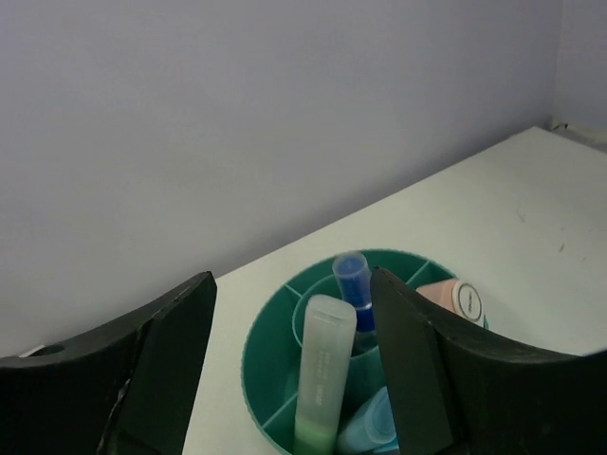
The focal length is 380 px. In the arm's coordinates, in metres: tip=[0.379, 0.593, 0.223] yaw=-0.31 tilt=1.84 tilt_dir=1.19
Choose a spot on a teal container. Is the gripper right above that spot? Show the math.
Teal container: at (272, 346)
Where the gripper would land: (313, 327)
Gap right in the picture ≈ -0.049 m
Gap up in the picture ≈ 0.058 m, ignoring height (the point only appears below the landing spot because of the viewpoint)
Picture right, in the arm's axes = (cos(yaw), sin(yaw)) = (cos(-0.31), sin(-0.31)) = (0.952, -0.305)
Picture up, in the arm's axes = (-sin(yaw), cos(yaw)) = (0.305, 0.952)
Move = gap right × picture right + gap up × picture up = -0.049 × (0.952, -0.305) + 0.058 × (0.305, 0.952) = (-0.029, 0.070) m
Goal = tip + move = (0.379, 0.593) + (-0.029, 0.070) = (0.350, 0.663) m
Distance to move = √((-0.029)² + 0.070²) = 0.076 m
Lined up (within 0.02 m)? 0.076 ≥ 0.02, so no
